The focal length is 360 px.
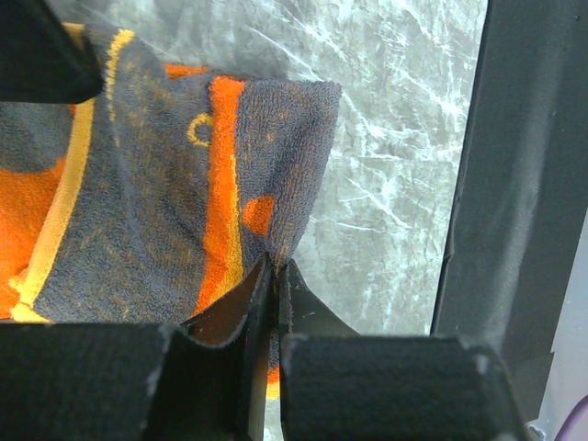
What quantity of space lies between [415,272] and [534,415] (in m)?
0.201

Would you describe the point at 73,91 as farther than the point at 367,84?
No

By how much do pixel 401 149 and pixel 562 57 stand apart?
0.123 metres

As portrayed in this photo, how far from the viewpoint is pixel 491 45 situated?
203mm

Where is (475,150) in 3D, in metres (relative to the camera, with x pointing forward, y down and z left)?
(0.218, -0.044, -0.112)

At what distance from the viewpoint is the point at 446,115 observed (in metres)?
0.206

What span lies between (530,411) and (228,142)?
0.336 m

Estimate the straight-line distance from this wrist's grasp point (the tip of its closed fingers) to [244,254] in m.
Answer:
0.015

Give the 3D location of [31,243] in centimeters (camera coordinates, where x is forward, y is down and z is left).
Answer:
(14.4, 0.8, 10.6)

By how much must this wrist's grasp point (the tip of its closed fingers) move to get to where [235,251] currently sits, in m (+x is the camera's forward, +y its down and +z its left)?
(0.001, -0.006, 0.018)

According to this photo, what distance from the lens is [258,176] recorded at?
142 mm

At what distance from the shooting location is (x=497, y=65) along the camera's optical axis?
208 mm

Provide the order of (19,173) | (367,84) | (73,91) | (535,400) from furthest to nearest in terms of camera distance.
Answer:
1. (535,400)
2. (367,84)
3. (19,173)
4. (73,91)

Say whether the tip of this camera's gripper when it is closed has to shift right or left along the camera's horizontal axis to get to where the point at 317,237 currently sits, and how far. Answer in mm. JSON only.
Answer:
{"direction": "right", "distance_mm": 19}

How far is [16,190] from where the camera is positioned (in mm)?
140

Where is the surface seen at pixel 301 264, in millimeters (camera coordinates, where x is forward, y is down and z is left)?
(199, 23, -5)

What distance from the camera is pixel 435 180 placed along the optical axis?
21.5 centimetres

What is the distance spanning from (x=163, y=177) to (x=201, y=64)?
0.054 meters

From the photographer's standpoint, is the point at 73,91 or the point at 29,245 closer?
the point at 73,91

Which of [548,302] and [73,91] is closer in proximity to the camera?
[73,91]

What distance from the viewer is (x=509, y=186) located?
0.232 m

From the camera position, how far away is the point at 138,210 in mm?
146

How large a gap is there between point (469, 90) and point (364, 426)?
0.731 feet

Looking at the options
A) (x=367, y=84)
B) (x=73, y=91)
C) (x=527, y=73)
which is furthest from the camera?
(x=527, y=73)

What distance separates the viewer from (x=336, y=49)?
0.175 m

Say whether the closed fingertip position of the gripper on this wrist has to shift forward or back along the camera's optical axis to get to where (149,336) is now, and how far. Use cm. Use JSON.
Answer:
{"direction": "back", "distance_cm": 11.6}
